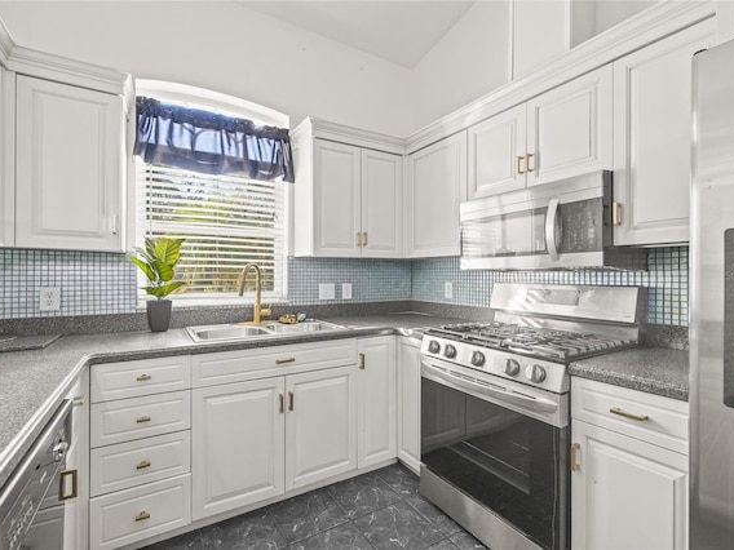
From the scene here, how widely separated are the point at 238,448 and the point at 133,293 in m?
1.12

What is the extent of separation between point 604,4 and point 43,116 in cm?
291

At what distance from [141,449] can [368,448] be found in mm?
1280

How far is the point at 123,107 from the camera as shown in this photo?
78.4 inches

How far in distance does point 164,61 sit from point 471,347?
8.22ft

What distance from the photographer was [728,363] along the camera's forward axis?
1055mm

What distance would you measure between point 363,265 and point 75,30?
231 cm

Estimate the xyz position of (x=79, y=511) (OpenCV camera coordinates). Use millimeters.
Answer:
(-1133, 933, 1513)

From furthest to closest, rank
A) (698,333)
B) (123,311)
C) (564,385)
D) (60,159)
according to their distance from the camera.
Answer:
(123,311) > (60,159) > (564,385) > (698,333)

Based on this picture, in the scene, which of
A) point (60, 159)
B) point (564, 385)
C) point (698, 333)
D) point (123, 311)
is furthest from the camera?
point (123, 311)

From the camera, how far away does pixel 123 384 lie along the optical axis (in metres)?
1.70

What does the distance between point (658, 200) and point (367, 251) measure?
1.71 meters

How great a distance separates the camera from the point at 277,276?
2.92 m

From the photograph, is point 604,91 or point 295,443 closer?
point 604,91

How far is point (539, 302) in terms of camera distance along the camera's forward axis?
233cm

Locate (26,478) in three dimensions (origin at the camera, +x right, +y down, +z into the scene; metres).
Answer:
(-0.74, 0.44, 0.83)

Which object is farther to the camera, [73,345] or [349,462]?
[349,462]

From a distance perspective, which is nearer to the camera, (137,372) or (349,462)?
(137,372)

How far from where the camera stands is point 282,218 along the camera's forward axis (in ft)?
9.68

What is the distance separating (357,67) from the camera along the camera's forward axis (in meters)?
3.20

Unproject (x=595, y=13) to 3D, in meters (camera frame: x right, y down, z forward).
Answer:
(1.25, -1.43, 2.18)

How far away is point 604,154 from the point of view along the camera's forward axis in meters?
1.80

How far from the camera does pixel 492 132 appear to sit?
2.32 metres
